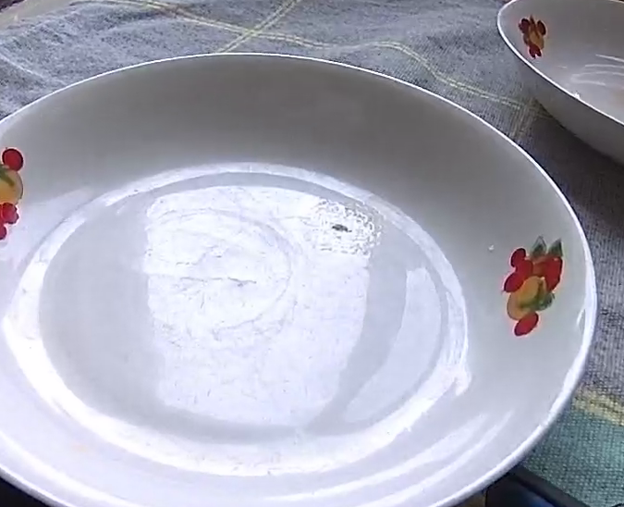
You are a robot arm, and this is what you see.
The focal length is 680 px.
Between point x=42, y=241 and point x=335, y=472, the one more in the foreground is point x=335, y=472.
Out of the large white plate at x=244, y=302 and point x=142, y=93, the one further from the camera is point x=142, y=93.
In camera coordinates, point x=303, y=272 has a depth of 0.199 metres.
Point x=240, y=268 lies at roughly 0.198 metres from the camera.
